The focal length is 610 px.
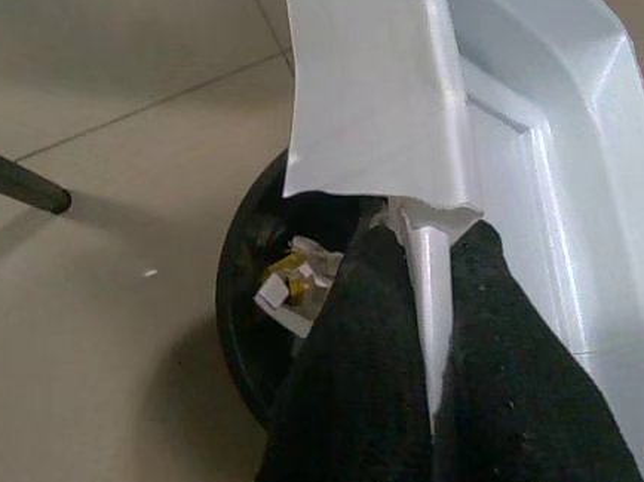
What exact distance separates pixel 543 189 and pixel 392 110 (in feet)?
0.368

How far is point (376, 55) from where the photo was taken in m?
0.095

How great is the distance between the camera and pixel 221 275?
41.3cm

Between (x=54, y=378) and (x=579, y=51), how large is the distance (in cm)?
54.3

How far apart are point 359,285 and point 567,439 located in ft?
0.090

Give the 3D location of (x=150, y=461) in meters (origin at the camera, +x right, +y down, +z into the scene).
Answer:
(-0.155, 0.201, 0.568)

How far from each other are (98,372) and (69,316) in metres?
0.061

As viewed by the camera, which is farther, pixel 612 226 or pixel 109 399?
pixel 109 399

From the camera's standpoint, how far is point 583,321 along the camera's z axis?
172mm

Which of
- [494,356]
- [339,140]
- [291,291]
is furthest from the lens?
[291,291]

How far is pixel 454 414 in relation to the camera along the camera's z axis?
0.214ft

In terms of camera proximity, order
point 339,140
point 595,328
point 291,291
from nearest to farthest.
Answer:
point 339,140 < point 595,328 < point 291,291

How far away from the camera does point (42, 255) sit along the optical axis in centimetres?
59.5

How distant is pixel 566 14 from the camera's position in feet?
0.620

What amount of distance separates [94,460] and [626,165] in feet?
1.743

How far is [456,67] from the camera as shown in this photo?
8.4cm

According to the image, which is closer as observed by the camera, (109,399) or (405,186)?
(405,186)

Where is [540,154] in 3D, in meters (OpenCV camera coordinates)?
(0.070, -0.028, 0.187)

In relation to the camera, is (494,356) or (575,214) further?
(575,214)

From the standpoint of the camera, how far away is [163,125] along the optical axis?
620 mm

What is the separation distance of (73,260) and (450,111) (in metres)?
0.577

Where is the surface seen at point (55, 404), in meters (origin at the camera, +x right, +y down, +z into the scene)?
(-0.244, 0.149, 0.575)

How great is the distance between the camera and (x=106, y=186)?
60.9 cm
